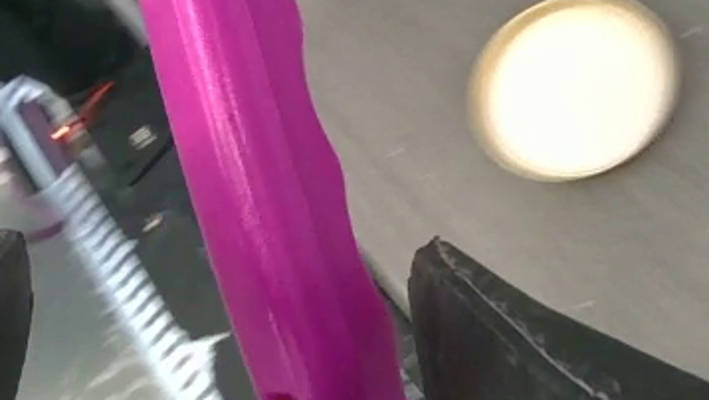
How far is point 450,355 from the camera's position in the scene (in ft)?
0.416

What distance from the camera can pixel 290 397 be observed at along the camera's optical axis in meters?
0.150

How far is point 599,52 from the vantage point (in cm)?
39.6

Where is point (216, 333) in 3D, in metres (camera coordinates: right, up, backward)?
(-0.075, -0.072, -0.461)

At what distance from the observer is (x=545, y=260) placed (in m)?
0.391

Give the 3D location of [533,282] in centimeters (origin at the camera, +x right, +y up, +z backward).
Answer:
(7.7, -3.5, -39.2)

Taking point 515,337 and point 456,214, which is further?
point 456,214

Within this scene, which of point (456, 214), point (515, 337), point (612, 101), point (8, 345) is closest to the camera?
point (515, 337)

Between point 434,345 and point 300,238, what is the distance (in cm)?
2.9

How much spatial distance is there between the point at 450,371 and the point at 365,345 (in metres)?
0.026

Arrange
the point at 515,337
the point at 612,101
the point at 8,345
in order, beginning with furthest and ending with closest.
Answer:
the point at 612,101 > the point at 8,345 > the point at 515,337

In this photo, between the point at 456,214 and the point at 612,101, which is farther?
the point at 456,214

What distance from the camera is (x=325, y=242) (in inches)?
5.86

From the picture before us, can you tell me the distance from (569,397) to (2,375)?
86 millimetres

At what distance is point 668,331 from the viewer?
1.190 ft

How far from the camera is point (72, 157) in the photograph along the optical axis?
54.5 centimetres

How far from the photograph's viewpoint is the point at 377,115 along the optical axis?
17.60 inches

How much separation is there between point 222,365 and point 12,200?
0.216m

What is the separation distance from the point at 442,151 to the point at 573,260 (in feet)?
0.267

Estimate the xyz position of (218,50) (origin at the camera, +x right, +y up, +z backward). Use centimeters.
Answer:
(-2.3, 2.5, -14.3)

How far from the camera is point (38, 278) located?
53.6 centimetres

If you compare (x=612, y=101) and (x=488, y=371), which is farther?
(x=612, y=101)

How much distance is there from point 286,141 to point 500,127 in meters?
0.275
